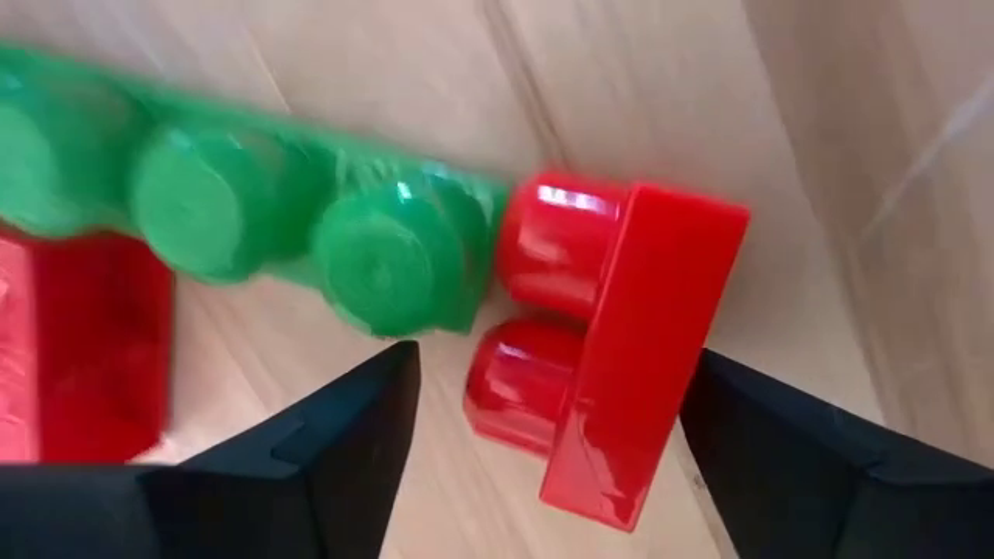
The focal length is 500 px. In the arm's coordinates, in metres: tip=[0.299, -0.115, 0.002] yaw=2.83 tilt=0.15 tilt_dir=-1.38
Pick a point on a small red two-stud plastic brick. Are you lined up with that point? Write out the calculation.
Small red two-stud plastic brick: at (623, 350)
Where the gripper would land: (547, 372)
Gap right in the picture ≈ 0.011 m
Gap up in the picture ≈ 0.015 m
Picture right, in the arm's axes = (cos(yaw), sin(yaw)) = (cos(2.83), sin(2.83)) = (-0.952, 0.307)
Picture up, in the arm's axes = (-sin(yaw), cos(yaw)) = (-0.307, -0.952)
Move = gap right · picture right + gap up · picture up = 0.011 · (-0.952, 0.307) + 0.015 · (-0.307, -0.952) = (-0.015, -0.011) m
Goal = tip + move = (0.299, -0.115) + (-0.015, -0.011) = (0.284, -0.126) m
Distance to move = √((-0.015)² + (-0.011)²) = 0.019 m
Lined up (within 0.02 m)? 0.019 < 0.02, so yes
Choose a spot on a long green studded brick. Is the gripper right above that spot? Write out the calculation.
Long green studded brick: at (233, 196)
Where the gripper would land: (547, 372)
Gap right in the picture ≈ -0.051 m
Gap up in the picture ≈ 0.039 m
Picture right, in the arm's axes = (cos(yaw), sin(yaw)) = (cos(2.83), sin(2.83)) = (-0.952, 0.307)
Picture up, in the arm's axes = (-sin(yaw), cos(yaw)) = (-0.307, -0.952)
Move = gap right · picture right + gap up · picture up = -0.051 · (-0.952, 0.307) + 0.039 · (-0.307, -0.952) = (0.037, -0.053) m
Goal = tip + move = (0.299, -0.115) + (0.037, -0.053) = (0.336, -0.168) m
Distance to move = √(0.037² + (-0.053)²) = 0.065 m
Lined up (within 0.02 m)? 0.065 ≥ 0.02, so no
